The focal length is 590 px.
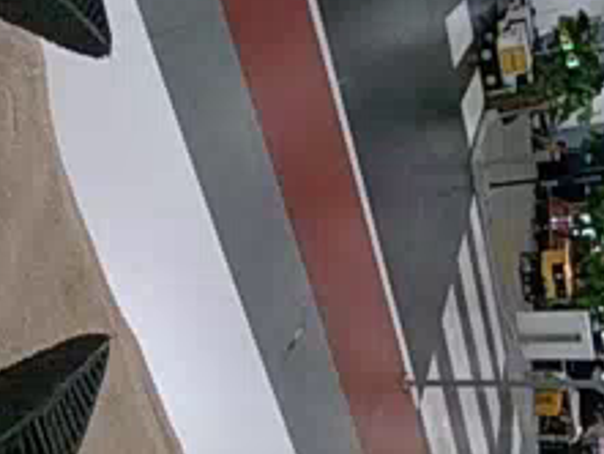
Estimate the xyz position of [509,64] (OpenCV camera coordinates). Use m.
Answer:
(2.948, -2.307, 8.109)

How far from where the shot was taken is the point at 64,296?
37.2cm

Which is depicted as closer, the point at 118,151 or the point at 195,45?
the point at 118,151

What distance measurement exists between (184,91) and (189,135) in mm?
138

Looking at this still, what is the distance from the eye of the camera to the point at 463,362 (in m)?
5.116

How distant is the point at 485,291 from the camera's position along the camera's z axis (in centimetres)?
635.9

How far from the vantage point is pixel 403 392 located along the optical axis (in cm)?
355.7

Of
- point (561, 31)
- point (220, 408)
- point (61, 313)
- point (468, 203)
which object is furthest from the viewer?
point (561, 31)

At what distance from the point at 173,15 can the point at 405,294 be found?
2.496 m

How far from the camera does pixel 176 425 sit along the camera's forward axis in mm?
469

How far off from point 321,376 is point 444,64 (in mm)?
4248

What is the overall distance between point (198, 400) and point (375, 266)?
290.1cm

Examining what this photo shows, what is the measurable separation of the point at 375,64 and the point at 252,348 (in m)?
3.435

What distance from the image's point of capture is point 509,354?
7307 mm

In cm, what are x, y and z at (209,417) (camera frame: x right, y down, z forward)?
(-7.6, 15.8, 50.7)

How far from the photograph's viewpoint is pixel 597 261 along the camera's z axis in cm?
1012.8

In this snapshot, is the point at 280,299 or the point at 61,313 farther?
the point at 280,299

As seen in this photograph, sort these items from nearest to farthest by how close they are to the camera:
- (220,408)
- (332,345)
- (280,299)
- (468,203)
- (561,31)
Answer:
(220,408) → (280,299) → (332,345) → (468,203) → (561,31)

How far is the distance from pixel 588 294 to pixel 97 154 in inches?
419.43

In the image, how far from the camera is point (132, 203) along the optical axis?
1.469ft

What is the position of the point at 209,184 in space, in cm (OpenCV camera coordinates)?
(-29.7, -13.9, 193.2)

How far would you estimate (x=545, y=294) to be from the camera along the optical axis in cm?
874.2

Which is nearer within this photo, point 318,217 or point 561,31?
point 318,217
